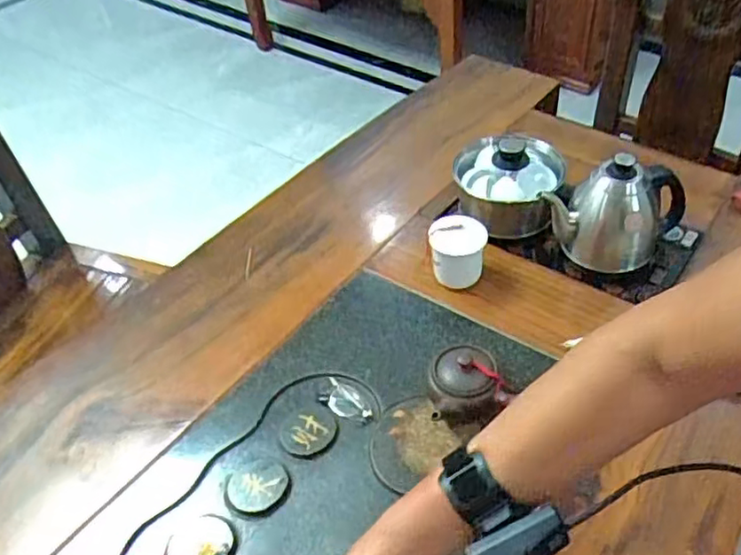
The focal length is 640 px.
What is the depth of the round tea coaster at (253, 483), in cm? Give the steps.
Edges: (224, 486), (290, 486)
Actual span ≈ 7.5 cm
Apparent span = 290 - 224 = 66 px
Depth = focal length × actual span / apparent span = 640 × 7.5 / 66 = 72.7 cm
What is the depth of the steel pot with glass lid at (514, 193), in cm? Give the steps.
Edges: (451, 173), (566, 173)
Actual span ≈ 17.6 cm
Apparent span = 566 - 451 = 115 px
Depth = focal length × actual span / apparent span = 640 × 17.6 / 115 = 97.9 cm
